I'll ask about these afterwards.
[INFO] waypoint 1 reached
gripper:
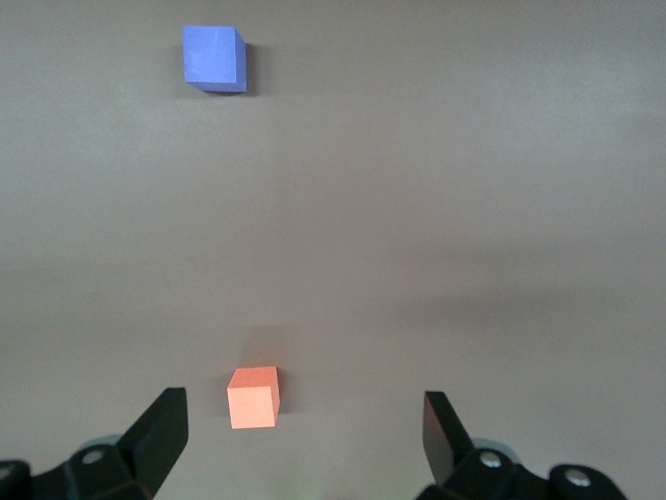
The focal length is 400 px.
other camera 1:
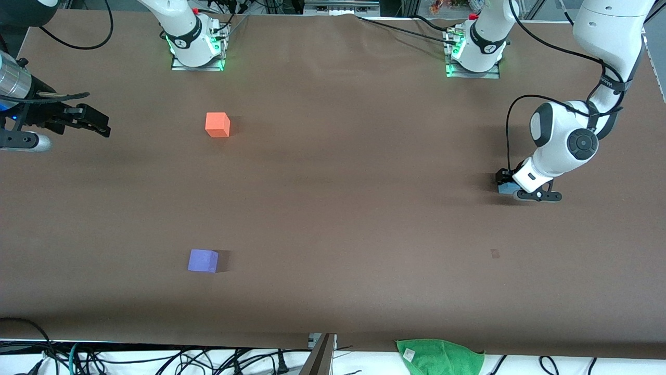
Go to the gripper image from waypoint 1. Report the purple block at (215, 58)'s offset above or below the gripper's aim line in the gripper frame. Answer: up by 243 mm
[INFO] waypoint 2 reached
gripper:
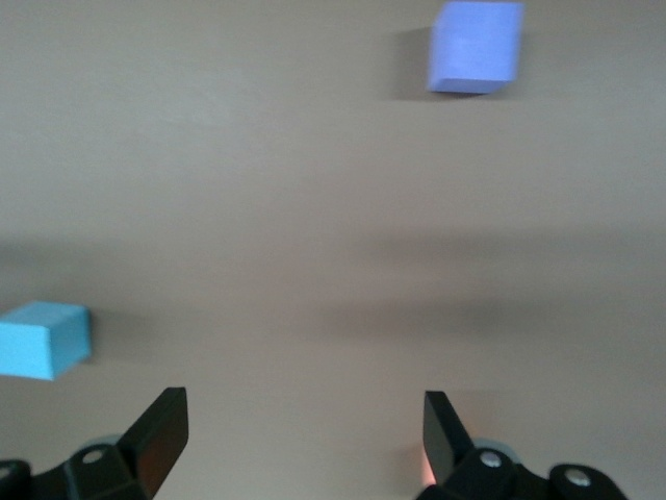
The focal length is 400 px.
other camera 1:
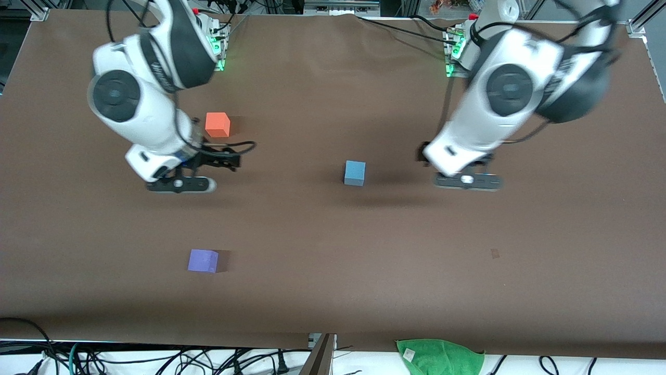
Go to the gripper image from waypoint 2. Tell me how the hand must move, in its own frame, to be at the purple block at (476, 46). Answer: right by 129 mm, up by 208 mm, forward by 190 mm
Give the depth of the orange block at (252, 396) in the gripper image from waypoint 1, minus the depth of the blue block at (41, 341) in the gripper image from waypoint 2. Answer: 145 mm
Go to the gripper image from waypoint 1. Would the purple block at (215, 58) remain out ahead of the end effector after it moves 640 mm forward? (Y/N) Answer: N
